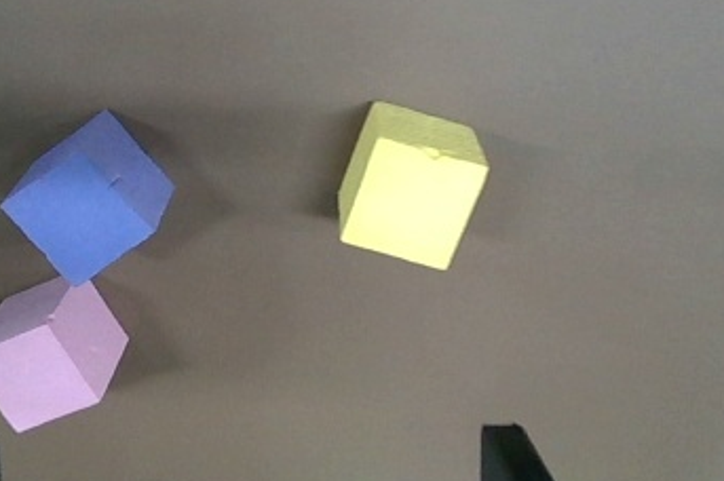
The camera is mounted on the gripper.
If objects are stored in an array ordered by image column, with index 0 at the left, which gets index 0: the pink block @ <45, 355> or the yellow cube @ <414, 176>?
The pink block

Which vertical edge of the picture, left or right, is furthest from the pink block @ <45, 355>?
Right

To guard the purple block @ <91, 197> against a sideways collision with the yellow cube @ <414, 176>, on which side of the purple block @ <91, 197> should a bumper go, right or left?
Right

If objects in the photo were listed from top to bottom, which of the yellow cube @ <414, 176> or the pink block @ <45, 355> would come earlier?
The yellow cube

